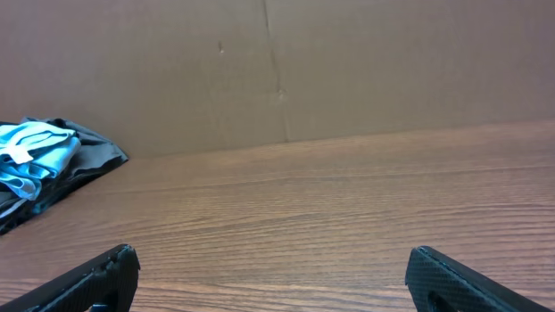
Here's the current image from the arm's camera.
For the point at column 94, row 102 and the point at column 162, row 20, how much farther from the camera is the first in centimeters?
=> approx. 10.8 centimeters
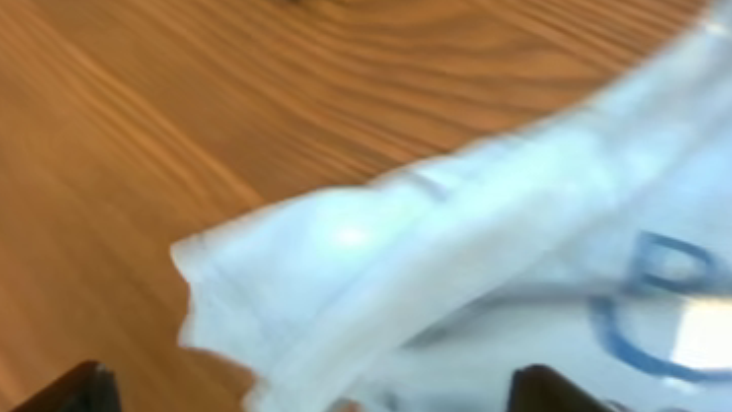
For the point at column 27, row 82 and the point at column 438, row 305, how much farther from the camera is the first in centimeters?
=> approx. 12.6 centimeters
